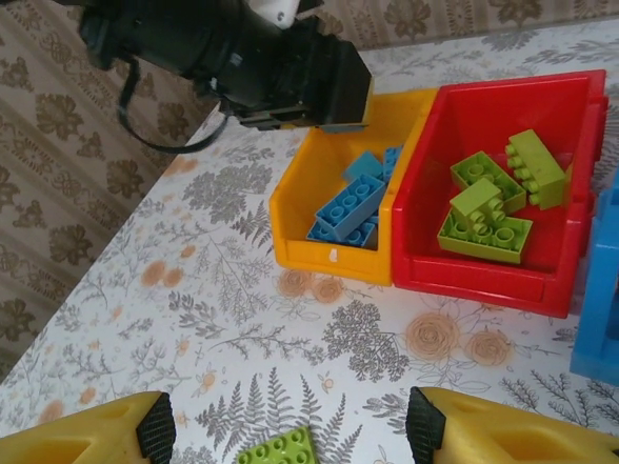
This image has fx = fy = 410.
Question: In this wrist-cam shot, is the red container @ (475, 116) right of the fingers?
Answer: yes

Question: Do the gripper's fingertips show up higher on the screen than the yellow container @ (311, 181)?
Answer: no

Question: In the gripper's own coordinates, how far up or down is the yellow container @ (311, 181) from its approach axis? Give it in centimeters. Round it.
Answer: 4 centimeters down

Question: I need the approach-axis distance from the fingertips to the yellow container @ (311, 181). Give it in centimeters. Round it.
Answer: 34 centimeters

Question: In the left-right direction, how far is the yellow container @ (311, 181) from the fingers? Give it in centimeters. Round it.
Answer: 3 centimeters right

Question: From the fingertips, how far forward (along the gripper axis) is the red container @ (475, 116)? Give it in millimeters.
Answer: 309 millimeters

